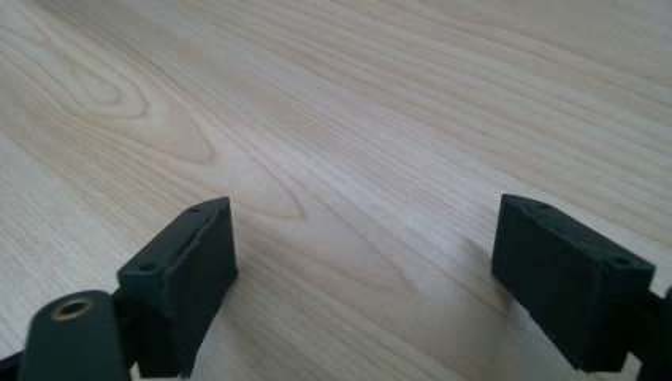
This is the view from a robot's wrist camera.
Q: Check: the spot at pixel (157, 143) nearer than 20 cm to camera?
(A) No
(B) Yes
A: (B)
